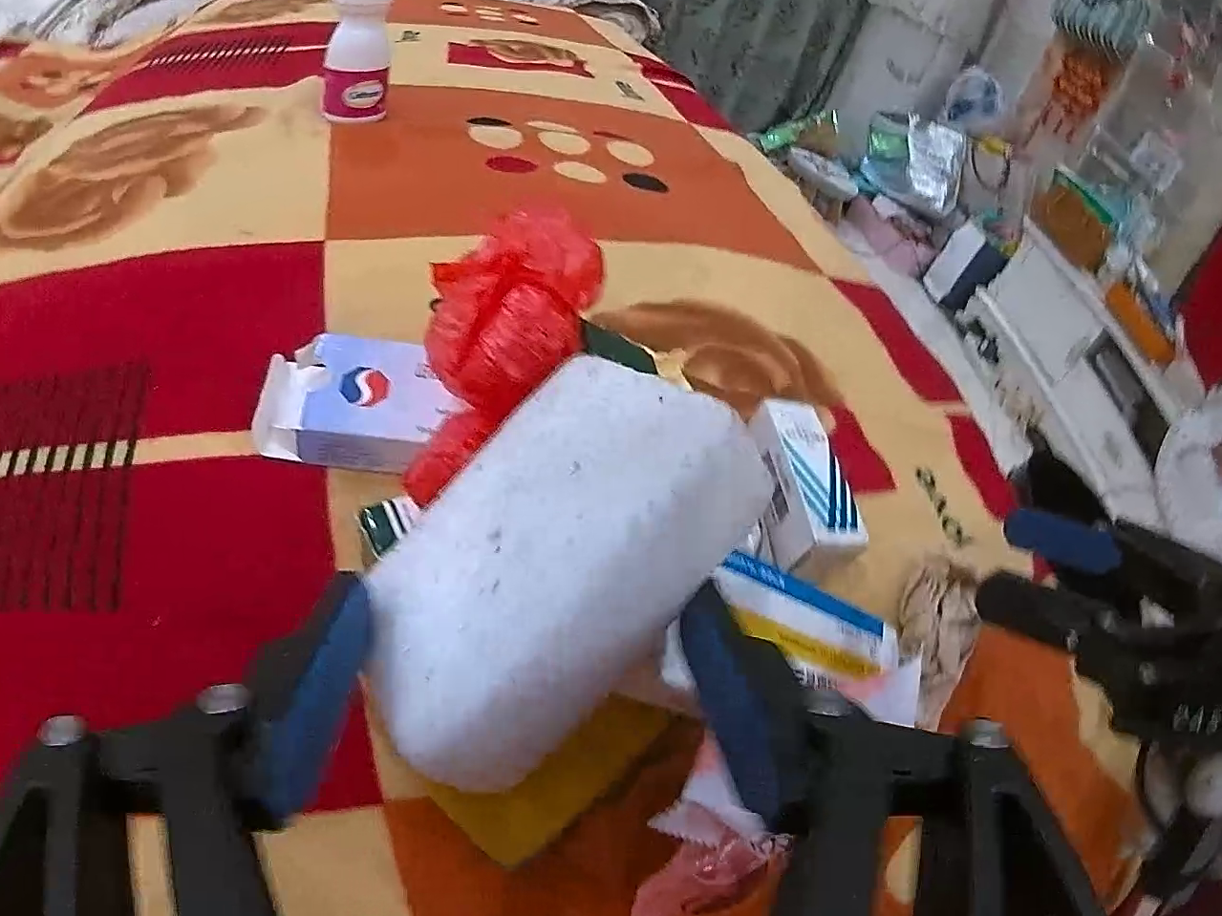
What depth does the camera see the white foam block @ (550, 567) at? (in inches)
around 4.1 in

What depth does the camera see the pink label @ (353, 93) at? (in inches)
around 13.9 in

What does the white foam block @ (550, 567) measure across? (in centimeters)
around 5.4 cm

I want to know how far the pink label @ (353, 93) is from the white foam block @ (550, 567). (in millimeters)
around 388 mm

